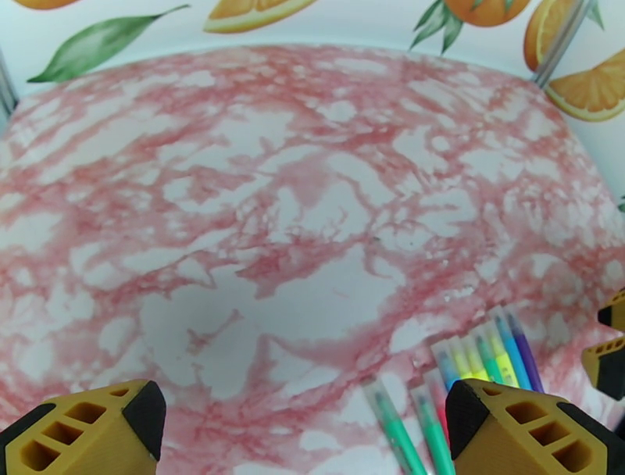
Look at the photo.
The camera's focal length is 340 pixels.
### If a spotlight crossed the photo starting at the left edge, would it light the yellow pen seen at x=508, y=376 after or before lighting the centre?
After

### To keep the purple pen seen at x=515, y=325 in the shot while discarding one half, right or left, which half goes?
Left

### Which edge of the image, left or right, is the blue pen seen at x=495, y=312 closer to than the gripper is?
Right

